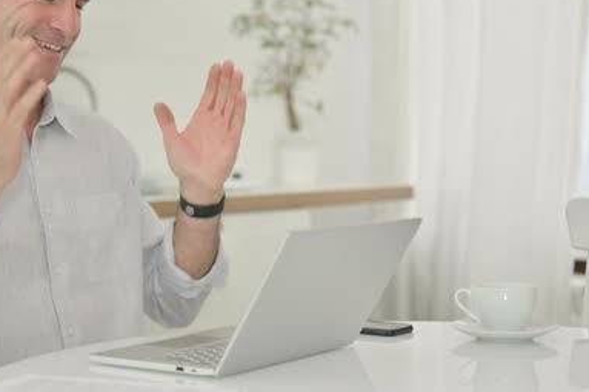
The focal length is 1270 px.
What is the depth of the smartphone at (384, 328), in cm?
164.9
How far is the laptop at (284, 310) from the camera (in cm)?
140.0
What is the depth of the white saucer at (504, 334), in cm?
161.3
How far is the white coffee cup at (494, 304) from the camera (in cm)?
163.7
